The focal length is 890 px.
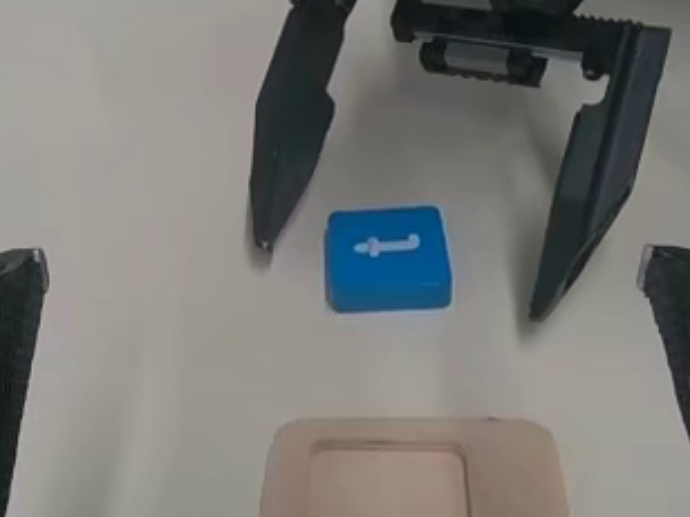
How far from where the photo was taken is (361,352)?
23.5 cm

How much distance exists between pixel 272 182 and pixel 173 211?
0.043 m

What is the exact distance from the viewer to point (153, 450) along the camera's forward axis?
0.214 metres

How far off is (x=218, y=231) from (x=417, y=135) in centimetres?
7.9

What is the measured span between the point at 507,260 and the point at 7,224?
0.159 metres

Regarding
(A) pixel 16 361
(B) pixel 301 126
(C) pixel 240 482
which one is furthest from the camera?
(B) pixel 301 126

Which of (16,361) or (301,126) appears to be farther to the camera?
(301,126)

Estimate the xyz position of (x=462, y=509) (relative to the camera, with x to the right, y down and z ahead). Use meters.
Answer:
(0.025, 0.054, 0.197)

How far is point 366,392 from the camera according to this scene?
225 millimetres

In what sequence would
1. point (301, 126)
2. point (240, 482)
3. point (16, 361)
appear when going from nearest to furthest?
point (16, 361), point (240, 482), point (301, 126)

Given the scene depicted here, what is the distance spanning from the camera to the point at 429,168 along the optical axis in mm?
290

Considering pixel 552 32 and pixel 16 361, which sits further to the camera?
pixel 552 32

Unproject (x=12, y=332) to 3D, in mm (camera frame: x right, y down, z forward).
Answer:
(-35, 8, 91)

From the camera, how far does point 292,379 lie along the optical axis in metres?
0.229

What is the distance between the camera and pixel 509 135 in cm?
30.2

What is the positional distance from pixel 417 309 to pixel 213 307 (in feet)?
0.185

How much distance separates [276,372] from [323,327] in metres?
0.019

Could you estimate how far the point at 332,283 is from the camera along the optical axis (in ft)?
0.790

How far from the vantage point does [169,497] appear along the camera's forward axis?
0.668 feet

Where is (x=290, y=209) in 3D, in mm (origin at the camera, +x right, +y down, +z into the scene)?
(-17, -15, 262)

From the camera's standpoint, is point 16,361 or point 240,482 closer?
point 16,361

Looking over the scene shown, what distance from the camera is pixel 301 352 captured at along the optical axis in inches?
9.28

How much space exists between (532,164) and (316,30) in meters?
0.086
